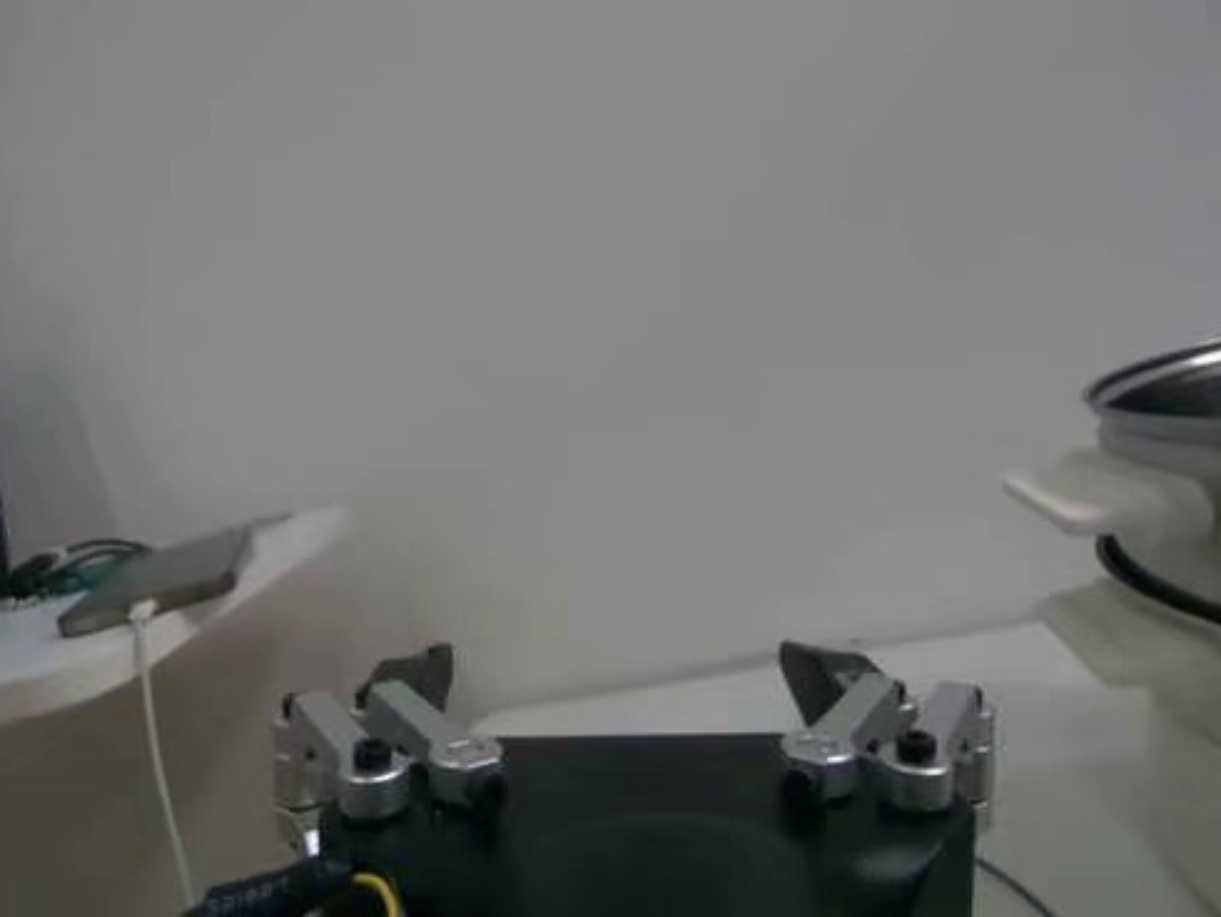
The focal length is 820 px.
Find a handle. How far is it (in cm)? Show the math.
Location: (1092, 492)
Endpoints: (1005, 489), (1206, 498)
Apparent size = √((1206 − 1005)² + (498 − 489)²) = 201 px
Actual size ≈ 7.7 cm
Depth = focal length × actual size ÷ apparent size = 820 × 7.7 ÷ 201 = 31.4 cm
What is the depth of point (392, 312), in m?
0.70
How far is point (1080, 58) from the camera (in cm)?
59.2
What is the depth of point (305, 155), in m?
0.69
